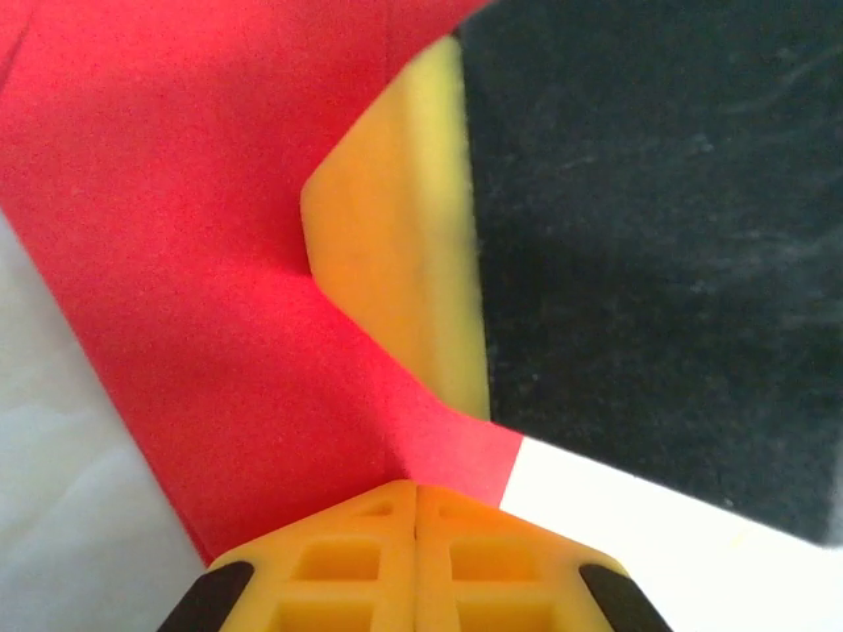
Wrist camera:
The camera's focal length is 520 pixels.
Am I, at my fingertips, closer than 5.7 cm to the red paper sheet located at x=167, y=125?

no

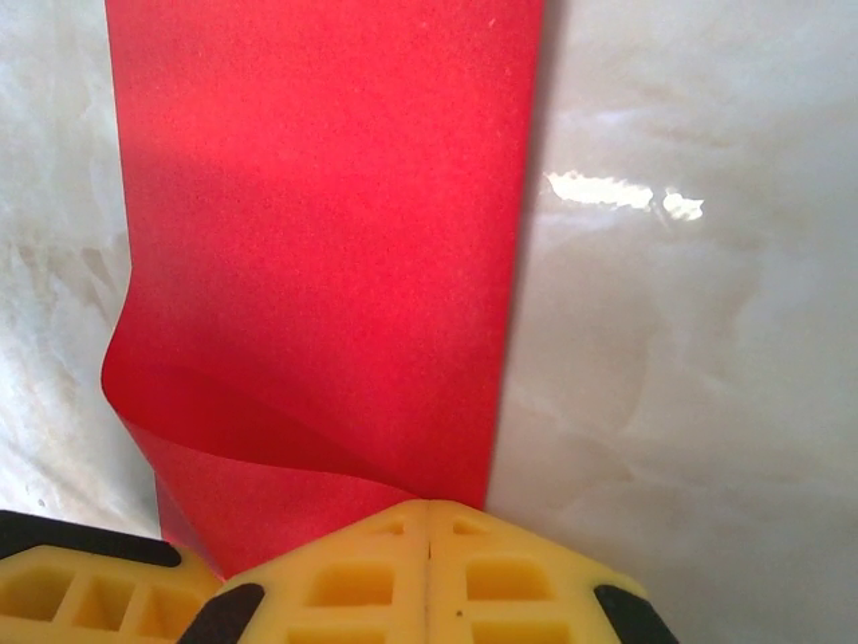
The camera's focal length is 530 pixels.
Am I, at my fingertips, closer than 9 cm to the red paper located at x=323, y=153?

yes

